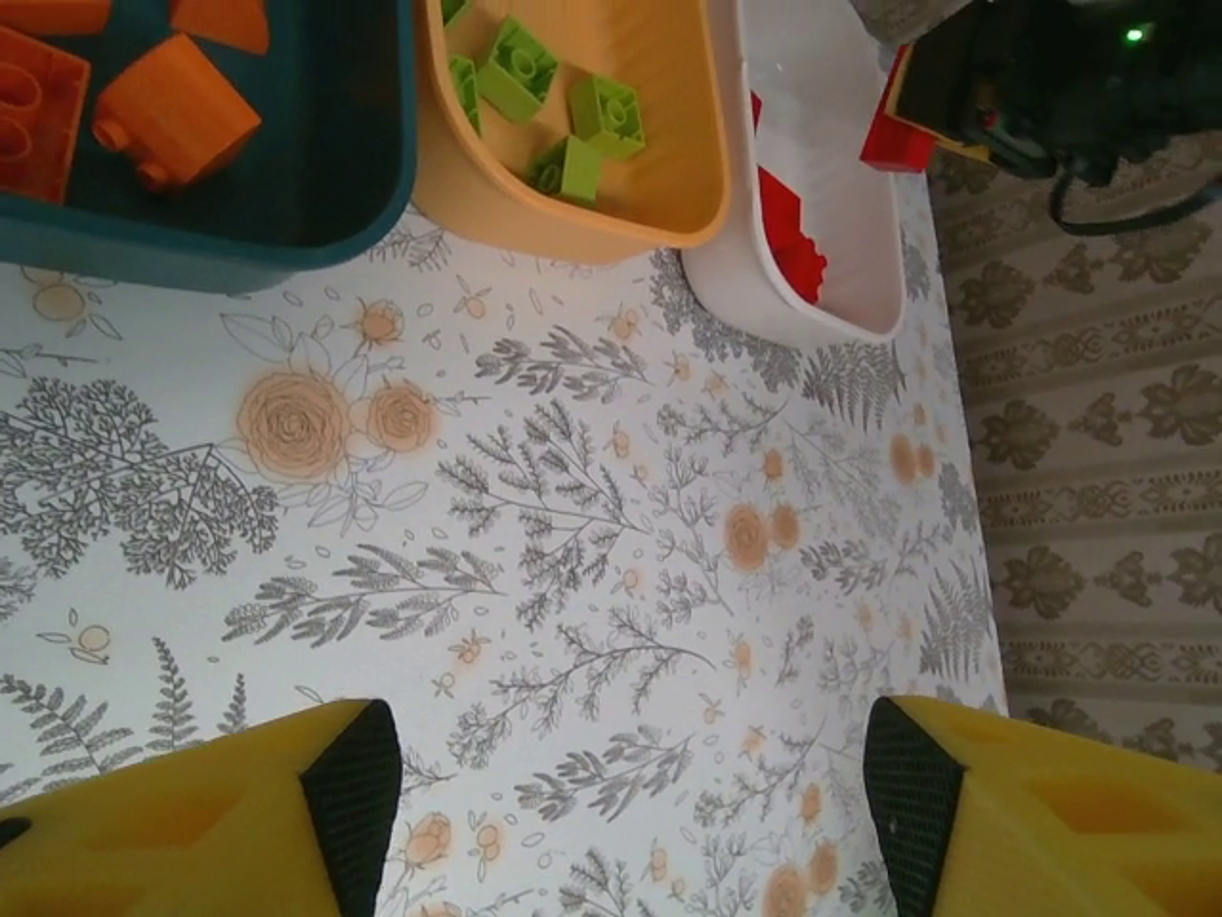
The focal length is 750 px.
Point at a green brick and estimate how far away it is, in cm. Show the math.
Position in the image: (604, 106)
Endpoints: (599, 78), (613, 157)
Apparent size = √((613 - 599)² + (157 - 78)²) = 80 px
Real size ≈ 3.9 cm
Depth = focal length × real size / apparent size = 750 × 3.9 / 80 = 36.6 cm
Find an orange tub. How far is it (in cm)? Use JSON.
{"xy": [663, 195], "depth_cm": 38.2}
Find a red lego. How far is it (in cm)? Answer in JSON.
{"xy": [44, 81], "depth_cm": 21.2}
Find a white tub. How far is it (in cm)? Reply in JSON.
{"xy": [808, 62], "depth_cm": 52.9}
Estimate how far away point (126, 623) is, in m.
0.223
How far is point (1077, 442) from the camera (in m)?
0.674
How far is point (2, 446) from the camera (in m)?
0.210
